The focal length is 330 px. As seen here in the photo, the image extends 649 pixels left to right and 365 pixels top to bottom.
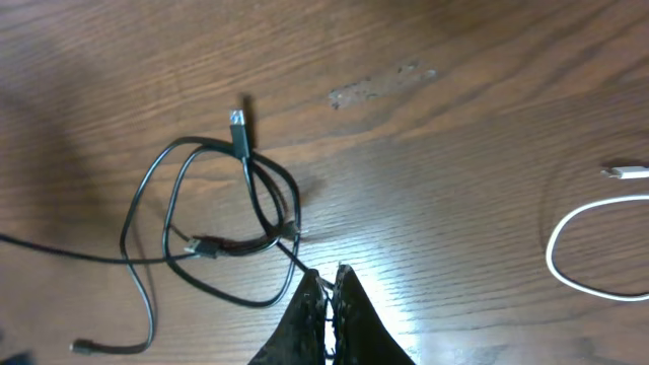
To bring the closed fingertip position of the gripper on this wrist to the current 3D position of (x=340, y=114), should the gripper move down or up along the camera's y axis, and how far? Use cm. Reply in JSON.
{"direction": "up", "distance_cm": 8.9}

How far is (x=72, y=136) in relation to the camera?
12.69 inches

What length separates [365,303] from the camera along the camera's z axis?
0.072m

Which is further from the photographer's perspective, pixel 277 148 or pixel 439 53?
pixel 277 148

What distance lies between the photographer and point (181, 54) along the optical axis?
28.6 centimetres

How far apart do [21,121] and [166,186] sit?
0.176 m

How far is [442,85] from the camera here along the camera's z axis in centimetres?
24.5

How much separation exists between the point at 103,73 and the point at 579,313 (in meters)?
0.450

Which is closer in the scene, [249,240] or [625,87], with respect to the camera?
[625,87]

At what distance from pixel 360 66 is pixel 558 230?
0.632 ft

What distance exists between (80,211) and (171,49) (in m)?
0.192

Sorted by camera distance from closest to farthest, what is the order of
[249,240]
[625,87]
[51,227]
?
[625,87] → [249,240] → [51,227]

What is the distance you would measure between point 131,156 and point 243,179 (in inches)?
4.60

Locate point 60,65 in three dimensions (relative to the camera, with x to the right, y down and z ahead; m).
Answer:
(-0.252, -0.112, 0.314)

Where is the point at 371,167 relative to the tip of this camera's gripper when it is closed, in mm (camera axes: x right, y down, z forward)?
(41, -46, 170)

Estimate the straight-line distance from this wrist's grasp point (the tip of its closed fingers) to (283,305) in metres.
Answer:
0.222

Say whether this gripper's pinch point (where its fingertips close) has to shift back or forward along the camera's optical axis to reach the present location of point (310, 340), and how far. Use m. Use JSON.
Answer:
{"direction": "back", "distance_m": 0.035}

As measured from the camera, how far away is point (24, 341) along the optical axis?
0.377 m

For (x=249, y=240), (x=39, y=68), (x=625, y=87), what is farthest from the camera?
(x=39, y=68)

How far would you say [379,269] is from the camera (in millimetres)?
275

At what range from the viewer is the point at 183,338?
0.329 m

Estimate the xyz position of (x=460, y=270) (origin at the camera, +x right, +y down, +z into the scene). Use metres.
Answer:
(0.111, 0.071, 0.261)

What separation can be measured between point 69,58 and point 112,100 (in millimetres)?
60

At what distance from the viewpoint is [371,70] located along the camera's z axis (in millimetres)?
254

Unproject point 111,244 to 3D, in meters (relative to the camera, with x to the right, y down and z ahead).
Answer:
(-0.213, 0.065, 0.331)

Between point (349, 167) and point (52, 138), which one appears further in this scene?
point (52, 138)

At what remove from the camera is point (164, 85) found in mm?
293
